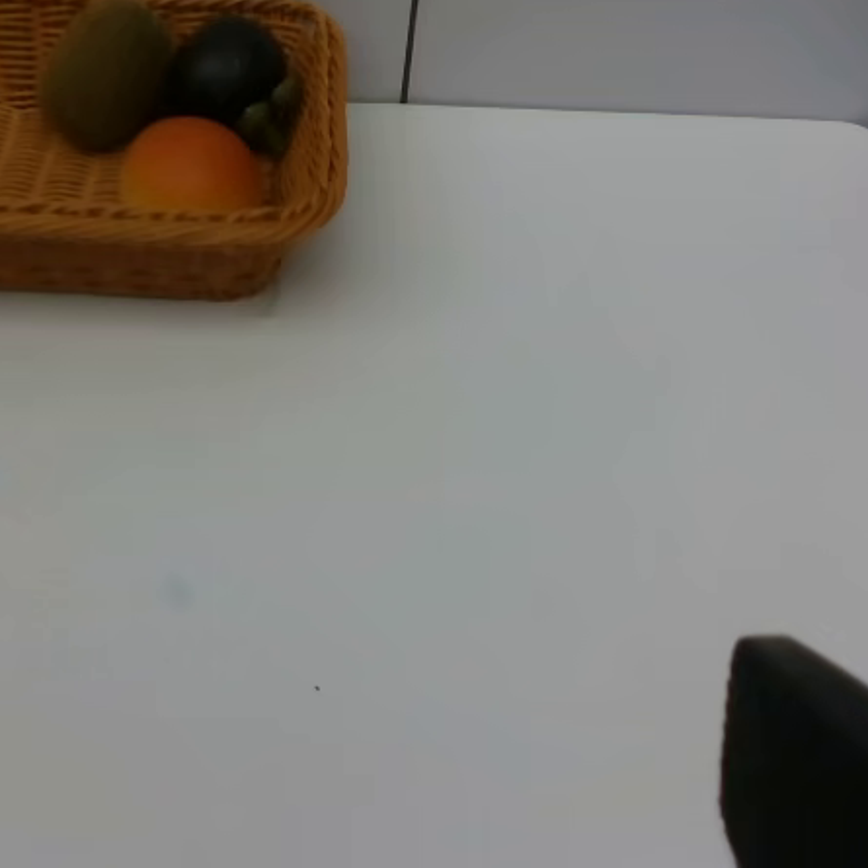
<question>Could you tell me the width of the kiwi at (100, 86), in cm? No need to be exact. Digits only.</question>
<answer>6</answer>
